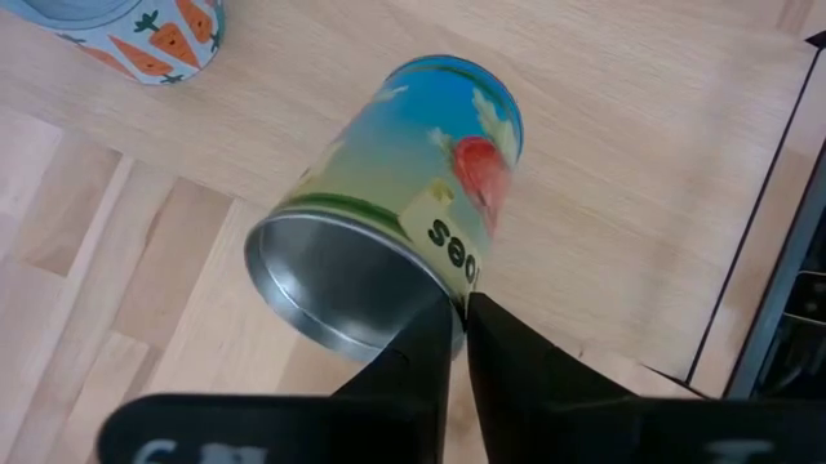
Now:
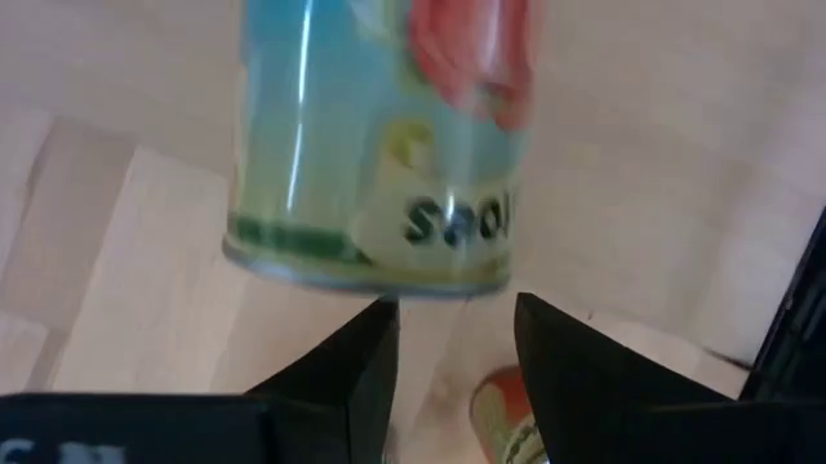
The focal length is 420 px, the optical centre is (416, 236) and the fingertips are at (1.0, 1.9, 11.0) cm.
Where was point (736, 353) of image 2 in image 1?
[669, 371]
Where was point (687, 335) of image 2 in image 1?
[632, 356]
